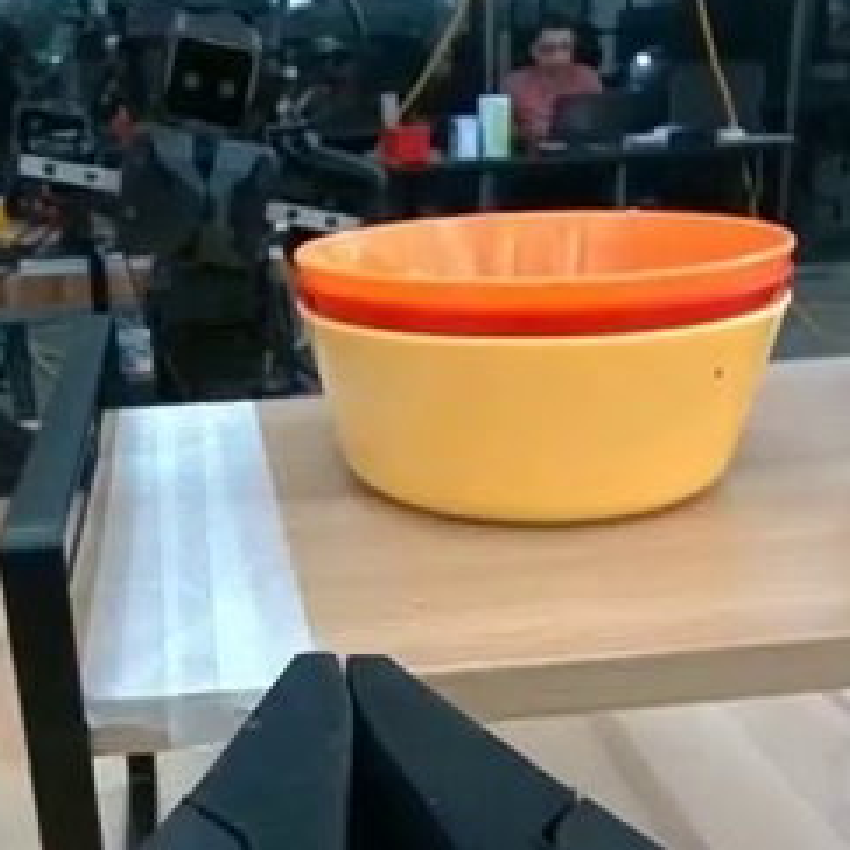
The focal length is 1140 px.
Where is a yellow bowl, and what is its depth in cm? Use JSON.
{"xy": [522, 428], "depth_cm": 24.9}
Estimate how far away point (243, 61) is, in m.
0.568
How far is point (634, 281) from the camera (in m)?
0.237
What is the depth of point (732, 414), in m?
0.262
